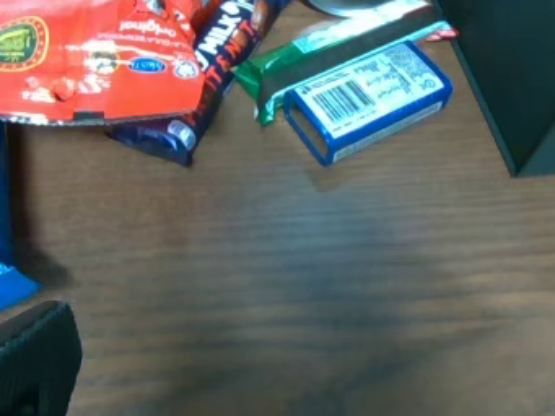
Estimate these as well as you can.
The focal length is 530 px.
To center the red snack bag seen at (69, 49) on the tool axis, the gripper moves 101 mm to the left and 13 mm up.
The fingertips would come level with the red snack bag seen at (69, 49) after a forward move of 139 mm.
